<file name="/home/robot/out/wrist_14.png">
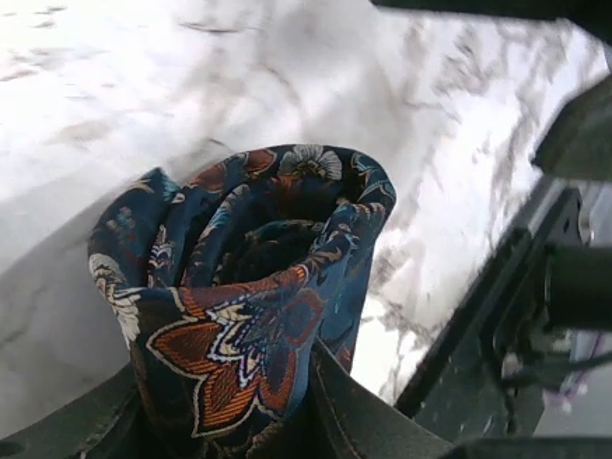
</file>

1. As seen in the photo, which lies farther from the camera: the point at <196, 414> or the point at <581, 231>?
point at <581, 231>
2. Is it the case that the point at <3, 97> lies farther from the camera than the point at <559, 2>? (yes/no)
no
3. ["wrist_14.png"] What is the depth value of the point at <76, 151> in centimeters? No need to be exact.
15
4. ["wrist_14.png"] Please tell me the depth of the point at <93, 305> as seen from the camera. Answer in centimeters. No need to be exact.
16
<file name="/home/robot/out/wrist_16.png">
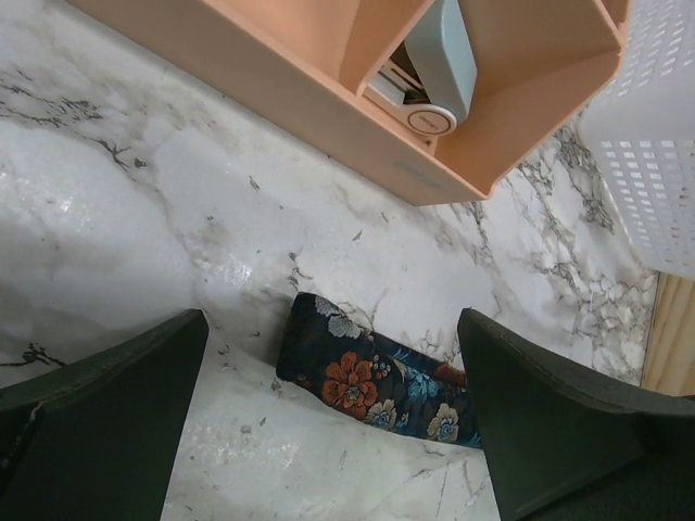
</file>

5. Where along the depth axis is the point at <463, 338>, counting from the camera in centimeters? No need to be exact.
15
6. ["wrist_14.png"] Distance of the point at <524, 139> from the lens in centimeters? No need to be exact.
41
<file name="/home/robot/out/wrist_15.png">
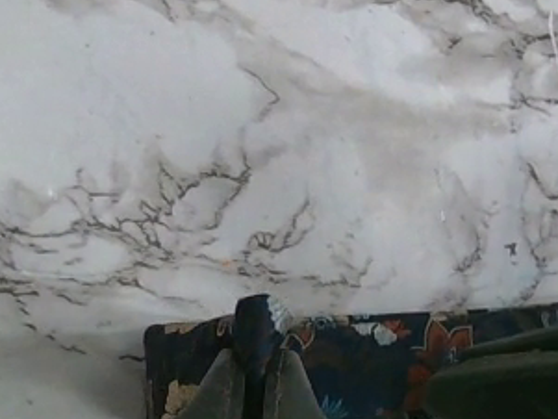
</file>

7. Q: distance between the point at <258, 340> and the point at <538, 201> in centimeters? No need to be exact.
20
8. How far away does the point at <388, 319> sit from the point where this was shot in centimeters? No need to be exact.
25
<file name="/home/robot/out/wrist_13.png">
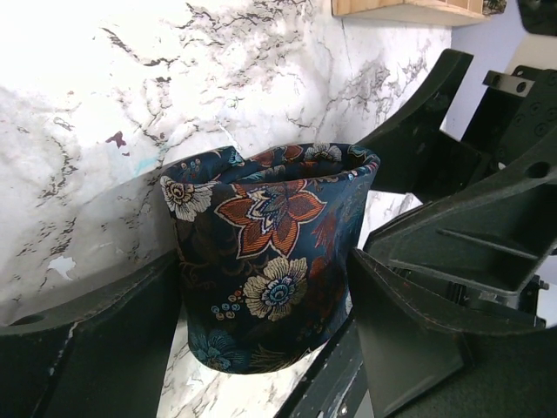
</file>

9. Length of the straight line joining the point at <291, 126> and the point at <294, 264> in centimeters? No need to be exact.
11
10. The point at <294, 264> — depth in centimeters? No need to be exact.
12
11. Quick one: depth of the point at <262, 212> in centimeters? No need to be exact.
11
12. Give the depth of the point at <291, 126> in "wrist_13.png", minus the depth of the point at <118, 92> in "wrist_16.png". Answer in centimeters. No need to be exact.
8
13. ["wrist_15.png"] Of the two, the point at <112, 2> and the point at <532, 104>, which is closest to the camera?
point at <112, 2>
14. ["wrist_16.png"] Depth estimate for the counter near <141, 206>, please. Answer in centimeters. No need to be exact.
14
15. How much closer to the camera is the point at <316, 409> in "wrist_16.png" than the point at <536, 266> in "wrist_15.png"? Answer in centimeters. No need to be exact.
11
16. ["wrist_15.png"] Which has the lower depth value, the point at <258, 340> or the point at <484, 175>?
point at <258, 340>
